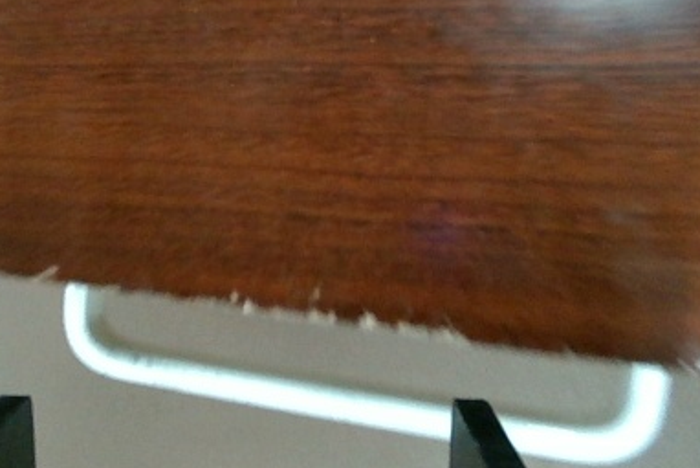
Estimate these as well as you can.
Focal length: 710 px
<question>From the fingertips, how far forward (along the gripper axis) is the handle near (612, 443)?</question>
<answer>~1.6 centimetres.</answer>
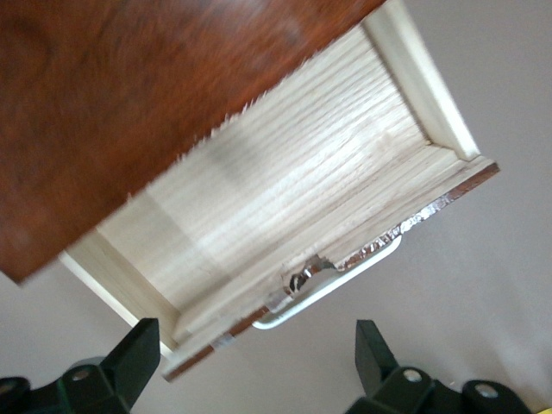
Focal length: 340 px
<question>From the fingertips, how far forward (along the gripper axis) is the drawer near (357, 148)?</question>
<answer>~14.6 centimetres.</answer>
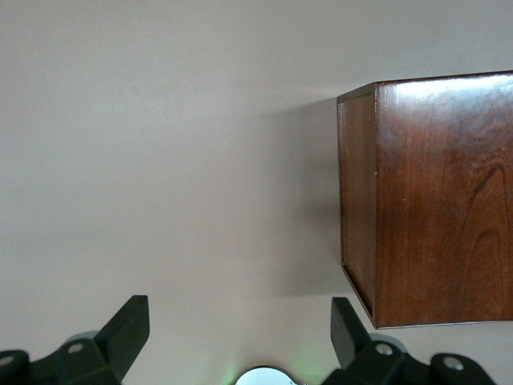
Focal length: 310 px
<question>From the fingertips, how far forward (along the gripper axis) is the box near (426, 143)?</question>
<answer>~23.8 centimetres.</answer>
